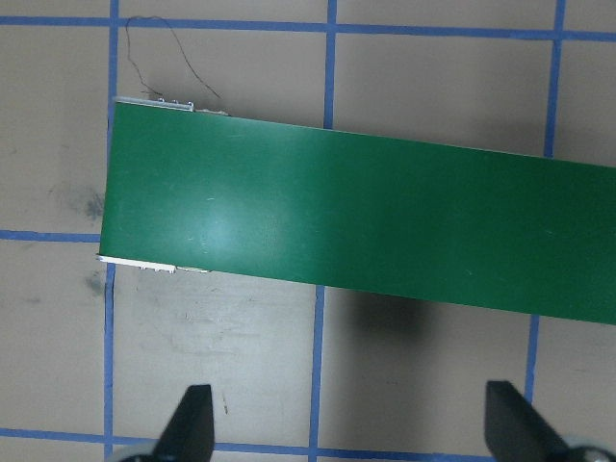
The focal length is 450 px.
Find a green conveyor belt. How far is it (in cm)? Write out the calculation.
Position in the image: (218, 192)
Opposite edges: (355, 289), (375, 137)
Size in the image = √((375 - 355)² + (289 - 137)²) = 153 px
True size ≈ 14.7 cm
Depth = focal length · true size / size in the image = 450 · 14.7 / 153 = 43.2 cm
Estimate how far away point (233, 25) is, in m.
0.490
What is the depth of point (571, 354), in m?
0.500
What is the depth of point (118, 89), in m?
0.498
